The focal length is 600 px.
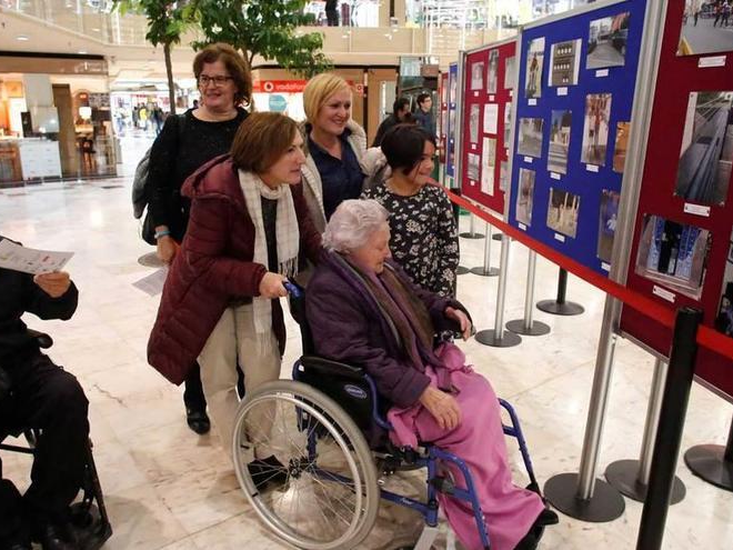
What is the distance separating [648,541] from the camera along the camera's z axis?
5.20 feet

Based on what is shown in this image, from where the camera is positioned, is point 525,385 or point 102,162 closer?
point 525,385

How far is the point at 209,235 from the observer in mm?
1956

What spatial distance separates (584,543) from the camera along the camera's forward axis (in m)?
2.05

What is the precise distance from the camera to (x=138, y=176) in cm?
292

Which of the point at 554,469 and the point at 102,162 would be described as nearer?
the point at 554,469

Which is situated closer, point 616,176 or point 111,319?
point 616,176

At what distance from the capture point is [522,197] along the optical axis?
2.86 meters

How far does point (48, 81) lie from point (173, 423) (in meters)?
11.6

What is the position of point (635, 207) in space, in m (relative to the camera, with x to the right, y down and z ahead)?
(0.81, -0.20, 1.83)

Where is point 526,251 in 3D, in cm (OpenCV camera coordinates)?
(158, -23, 600)

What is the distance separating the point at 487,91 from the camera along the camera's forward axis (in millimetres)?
3641

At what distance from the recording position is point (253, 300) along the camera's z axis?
206cm

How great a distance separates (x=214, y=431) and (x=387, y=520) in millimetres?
980

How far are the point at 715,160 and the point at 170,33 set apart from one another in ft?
11.9

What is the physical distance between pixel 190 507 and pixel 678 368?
5.62ft

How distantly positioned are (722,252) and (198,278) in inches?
59.8

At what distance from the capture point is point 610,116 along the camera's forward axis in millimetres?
1995

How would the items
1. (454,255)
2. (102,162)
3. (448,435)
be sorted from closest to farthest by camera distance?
1. (448,435)
2. (454,255)
3. (102,162)

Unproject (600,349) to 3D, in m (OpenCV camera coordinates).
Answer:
(0.80, 0.25, 2.08)

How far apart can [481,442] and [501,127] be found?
214cm

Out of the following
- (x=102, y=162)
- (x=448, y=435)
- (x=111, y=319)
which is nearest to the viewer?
(x=448, y=435)

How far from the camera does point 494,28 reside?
1533 cm
